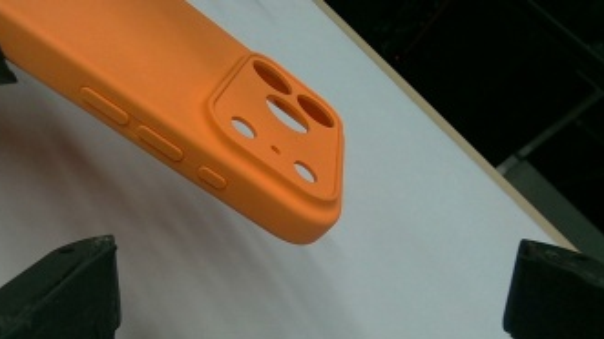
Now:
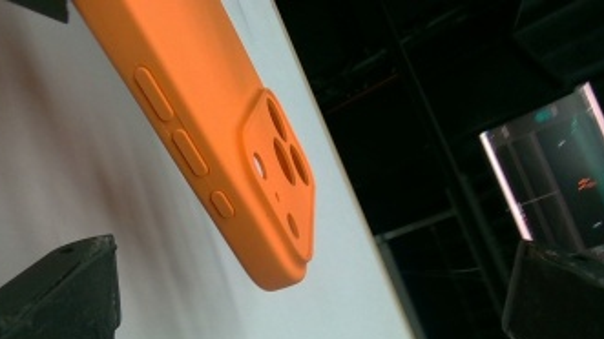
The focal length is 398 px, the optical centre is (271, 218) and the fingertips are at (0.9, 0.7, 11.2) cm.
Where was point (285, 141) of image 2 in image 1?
[288, 94]
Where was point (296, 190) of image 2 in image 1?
[310, 136]
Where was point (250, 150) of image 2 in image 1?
[226, 117]
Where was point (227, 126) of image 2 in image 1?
[191, 105]
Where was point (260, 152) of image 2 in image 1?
[242, 114]
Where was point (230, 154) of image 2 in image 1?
[200, 128]
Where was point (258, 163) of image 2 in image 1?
[244, 126]
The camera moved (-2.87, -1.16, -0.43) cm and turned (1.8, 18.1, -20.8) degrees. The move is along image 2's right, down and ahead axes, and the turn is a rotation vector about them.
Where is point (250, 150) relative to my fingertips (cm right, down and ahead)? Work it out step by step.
Match in image 1: (226, 117)
Lens distortion: small
With the camera's turn undone = (226, 117) rotated by (-1.8, -18.1, 20.8) degrees = (134, 89)
Disparity in x = 134 - 250 = -116 px
Pixels from centre = 134 - 271 = -137 px
Depth = (focal length * move right - pixels from centre * move ahead) / disparity = (398 * (-2.87) - (-137) * (-0.43)) / (-116) = (-1142.26 - 58.91) / (-116) = -1201.17 / (-116) = 10.4 cm
Right of the camera = (x - centre x) * depth / focal length = (250 - 271) * 10.4 / 398 = -0.5 cm
Down from the camera = (y - centre y) * depth / focal length = (150 - 218) * 10.4 / 398 = -1.8 cm
From the fingertips = (right, down, depth) - fingertips = (-0.5, -1.8, 10.4) - (0.9, 0.7, 11.2) = (-1.4, -2.5, -0.8) cm
If I closed now, would that point be between the fingertips? no
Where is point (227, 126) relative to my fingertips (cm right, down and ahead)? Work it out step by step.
Match in image 1: (191, 105)
Lens distortion: small
With the camera's turn undone = (191, 105) rotated by (-1.8, -18.1, 20.8) degrees = (101, 60)
Disparity in x = 101 - 227 = -126 px
Pixels from centre = 101 - 271 = -170 px
Depth = (focal length * move right - pixels from centre * move ahead) / disparity = (398 * (-2.87) - (-170) * (-0.43)) / (-126) = (-1142.26 - 73.1) / (-126) = -1215.36 / (-126) = 9.6 cm
Right of the camera = (x - centre x) * depth / focal length = (227 - 271) * 9.6 / 398 = -1.1 cm
Down from the camera = (y - centre y) * depth / focal length = (126 - 218) * 9.6 / 398 = -2.2 cm
From the fingertips = (right, down, depth) - fingertips = (-1.1, -2.2, 9.6) - (0.9, 0.7, 11.2) = (-2.0, -2.9, -1.6) cm
If I closed now, would that point be between the fingertips? no
